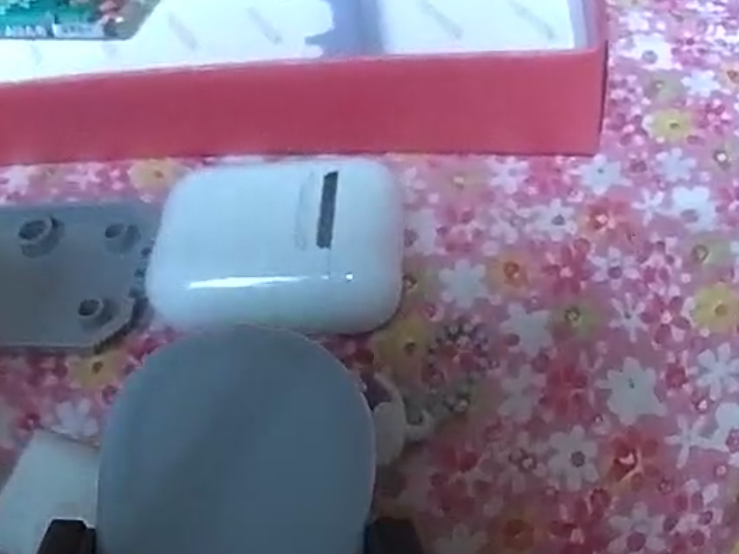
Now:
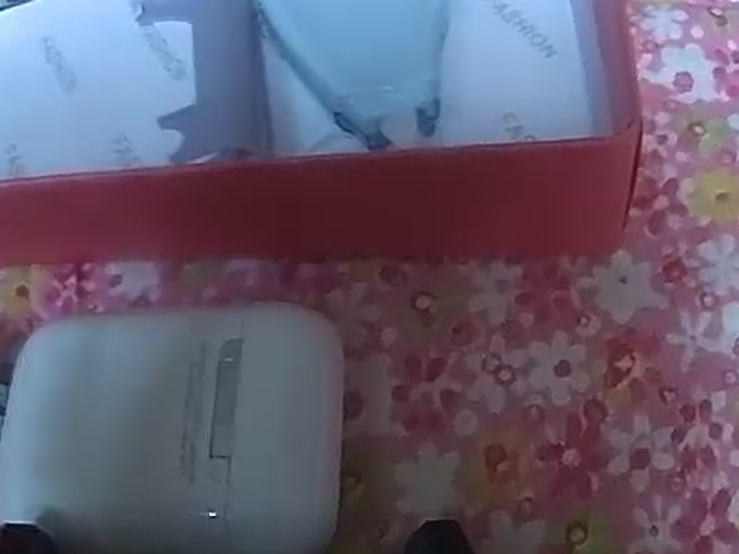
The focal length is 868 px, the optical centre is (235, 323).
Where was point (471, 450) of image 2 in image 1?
[494, 265]
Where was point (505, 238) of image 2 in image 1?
[515, 135]
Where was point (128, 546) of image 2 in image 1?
[252, 299]
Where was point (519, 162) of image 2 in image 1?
[524, 67]
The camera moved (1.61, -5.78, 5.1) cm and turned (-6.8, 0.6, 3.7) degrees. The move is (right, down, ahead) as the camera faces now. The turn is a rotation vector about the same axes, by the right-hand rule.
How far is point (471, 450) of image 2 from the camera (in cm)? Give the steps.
Match in image 1: (494, 265)
Lens distortion: too large to triangulate
Depth ≈ 13.1 cm
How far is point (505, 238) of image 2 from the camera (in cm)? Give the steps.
Match in image 1: (515, 135)
Lens distortion: too large to triangulate
Depth ≈ 14.0 cm
